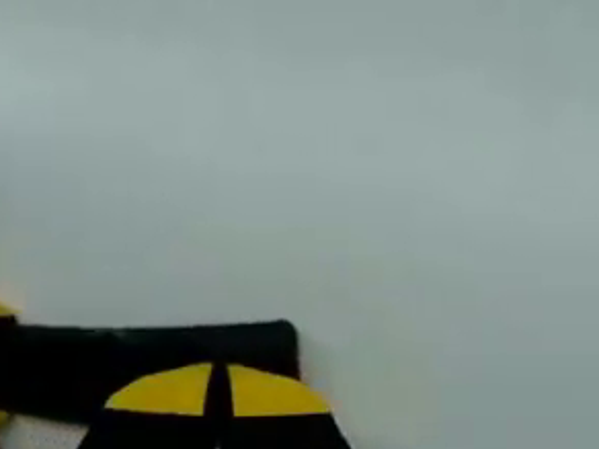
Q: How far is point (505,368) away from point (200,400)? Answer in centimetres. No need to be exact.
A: 10 cm
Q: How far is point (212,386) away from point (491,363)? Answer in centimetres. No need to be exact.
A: 9 cm
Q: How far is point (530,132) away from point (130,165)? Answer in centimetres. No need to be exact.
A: 16 cm
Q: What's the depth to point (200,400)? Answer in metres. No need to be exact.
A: 0.09 m
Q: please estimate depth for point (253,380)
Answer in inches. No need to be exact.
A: 4 in
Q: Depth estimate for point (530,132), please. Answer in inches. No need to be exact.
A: 6 in
